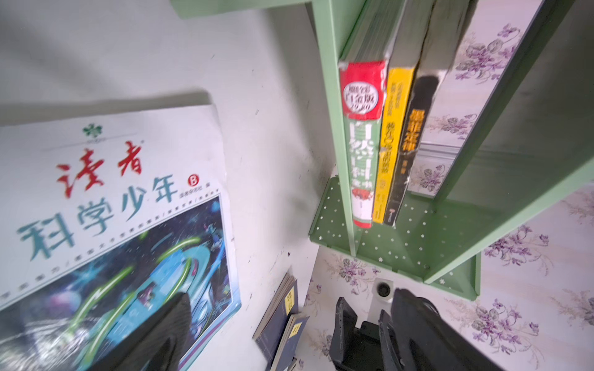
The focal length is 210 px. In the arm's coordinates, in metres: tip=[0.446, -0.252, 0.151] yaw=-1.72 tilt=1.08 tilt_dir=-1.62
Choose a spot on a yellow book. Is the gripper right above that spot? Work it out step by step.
Yellow book: at (401, 76)
Where the gripper would land: (124, 223)
Error right in the image ≈ 0.089 m
Error up in the image ≈ 0.092 m
Image right, in the arm's axes = (cos(yaw), sin(yaw)) = (cos(-1.72), sin(-1.72)) = (-0.149, -0.989)
Image up, in the arm's axes = (-sin(yaw), cos(yaw)) = (0.989, -0.149)
Move = error right * image right + error up * image up = 0.089 * (-0.149, -0.989) + 0.092 * (0.989, -0.149) = (0.078, -0.102) m
New position = tip + move = (0.446, -0.252) + (0.078, -0.102) = (0.524, -0.354) m
Length of the move = sqrt(0.078^2 + (-0.102)^2) = 0.128 m
Lined up (within 0.02 m)? 0.128 >= 0.02, so no
